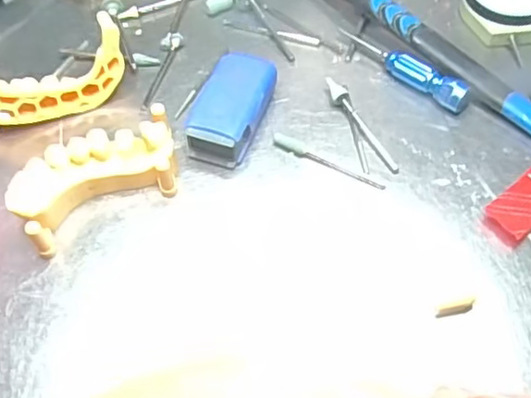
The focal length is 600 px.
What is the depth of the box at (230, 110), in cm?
23.0
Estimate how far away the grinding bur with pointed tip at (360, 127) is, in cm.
23.1
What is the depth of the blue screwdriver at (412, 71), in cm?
24.3
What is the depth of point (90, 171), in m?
0.20
